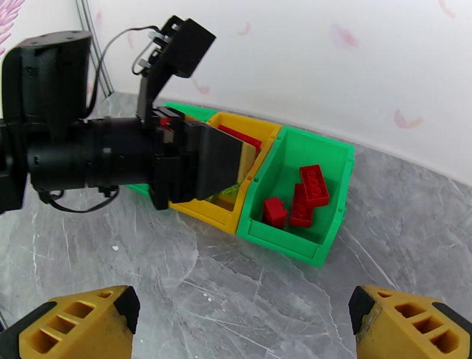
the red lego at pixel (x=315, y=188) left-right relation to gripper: right
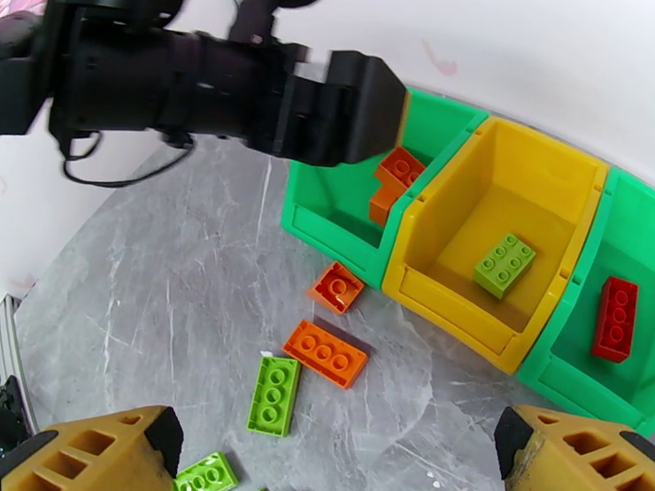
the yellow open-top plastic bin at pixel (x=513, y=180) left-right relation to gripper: right
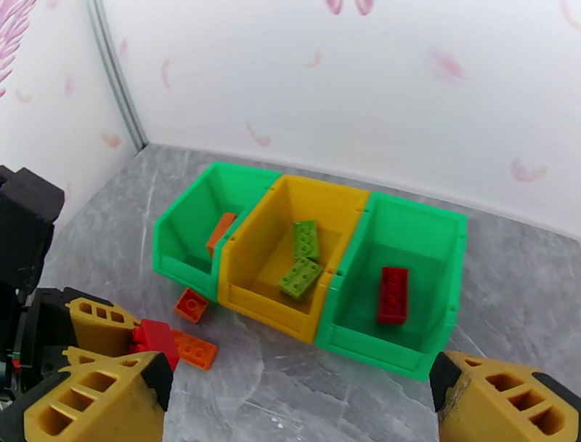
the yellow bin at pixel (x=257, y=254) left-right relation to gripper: left
